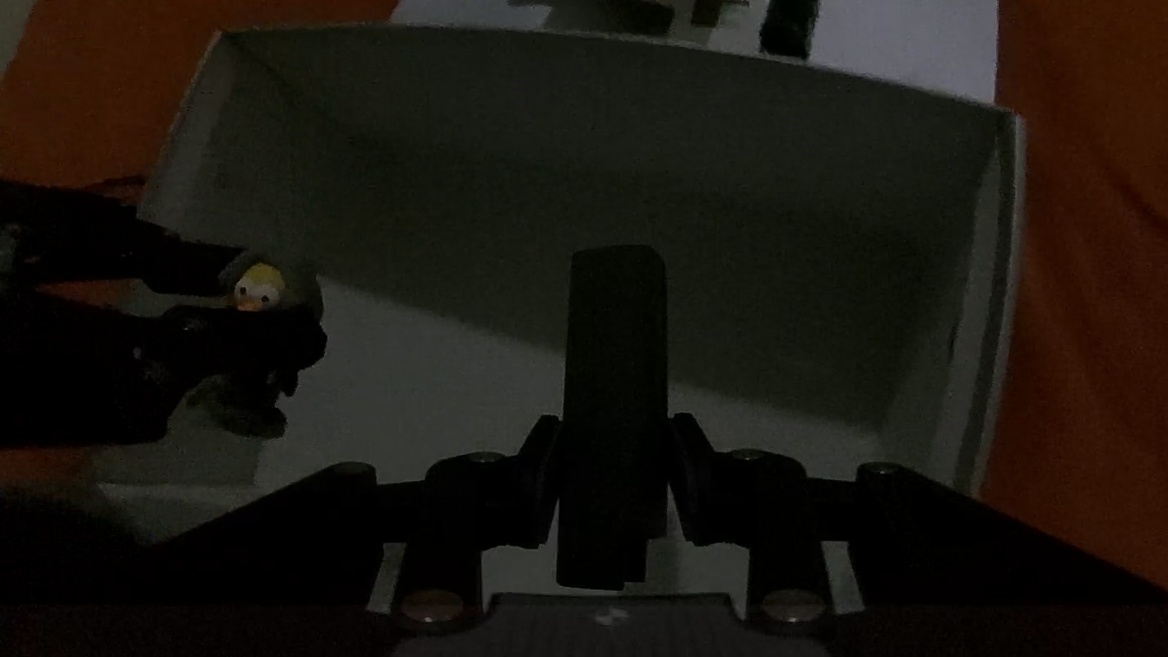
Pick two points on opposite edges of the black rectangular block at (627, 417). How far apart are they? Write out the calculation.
Real size ≈ 2.3 cm
Endpoints: (562, 415), (669, 419)
Size in the image = √((669 - 562)² + (419 - 415)²) = 107 px
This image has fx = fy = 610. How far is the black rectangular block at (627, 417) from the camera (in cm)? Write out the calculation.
Distance from the camera = focal length × real size / size in the image = 610 × 2.3 / 107 = 13.1 cm
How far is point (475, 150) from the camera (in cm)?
30.5
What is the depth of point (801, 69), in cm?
16.8
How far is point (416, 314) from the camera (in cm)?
30.8
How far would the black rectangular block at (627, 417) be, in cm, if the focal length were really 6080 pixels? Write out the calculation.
Distance from the camera = focal length × real size / size in the image = 6080 × 2.3 / 107 = 130.7 cm
